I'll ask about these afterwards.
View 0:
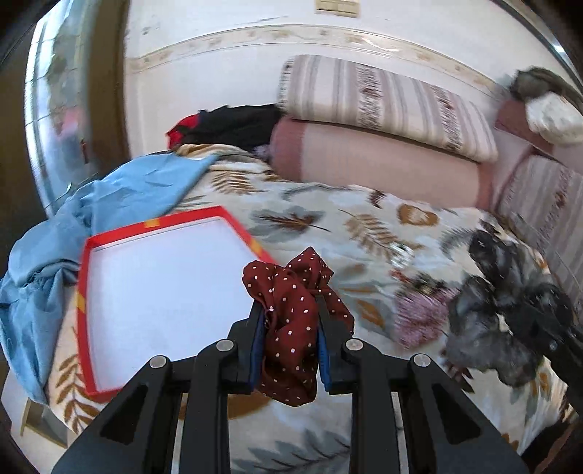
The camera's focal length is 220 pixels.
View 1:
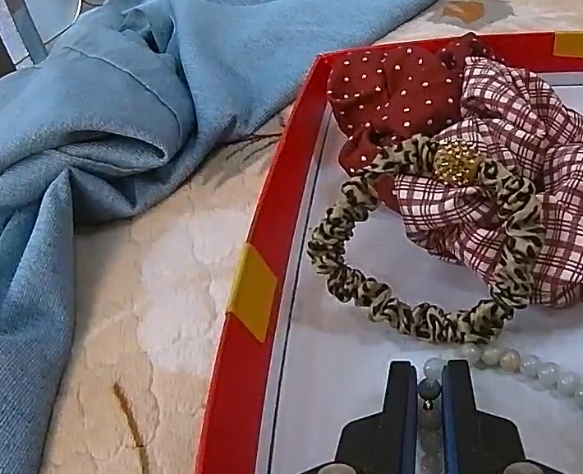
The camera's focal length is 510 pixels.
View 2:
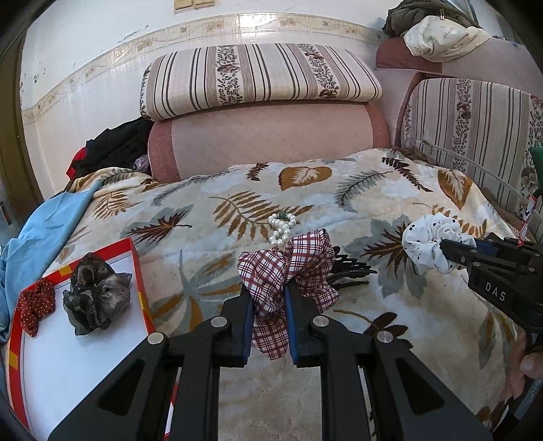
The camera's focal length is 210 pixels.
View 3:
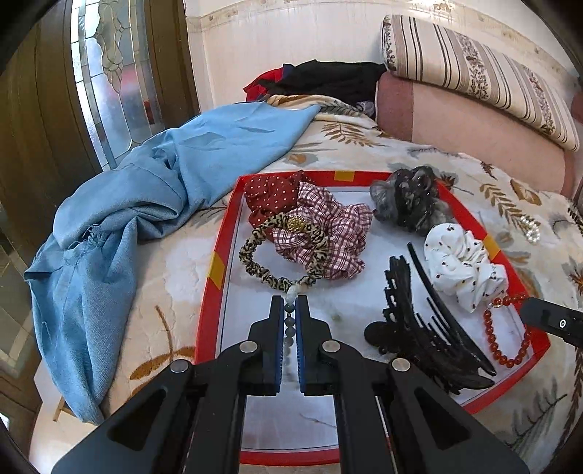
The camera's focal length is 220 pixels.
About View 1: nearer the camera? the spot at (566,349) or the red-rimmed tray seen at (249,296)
spot at (566,349)
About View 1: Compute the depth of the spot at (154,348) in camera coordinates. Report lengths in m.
0.176
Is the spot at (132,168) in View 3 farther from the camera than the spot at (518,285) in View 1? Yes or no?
Yes
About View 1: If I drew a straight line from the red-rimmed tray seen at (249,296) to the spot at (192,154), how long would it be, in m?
0.118
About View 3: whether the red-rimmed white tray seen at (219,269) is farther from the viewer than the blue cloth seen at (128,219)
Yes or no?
No
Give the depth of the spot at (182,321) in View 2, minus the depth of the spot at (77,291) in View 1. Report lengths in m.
-0.029
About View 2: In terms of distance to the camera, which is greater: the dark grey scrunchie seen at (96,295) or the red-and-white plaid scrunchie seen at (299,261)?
dark grey scrunchie
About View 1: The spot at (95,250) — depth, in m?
0.229
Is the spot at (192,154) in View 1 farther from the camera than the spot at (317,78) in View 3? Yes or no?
No
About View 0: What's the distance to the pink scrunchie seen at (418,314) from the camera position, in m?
0.208
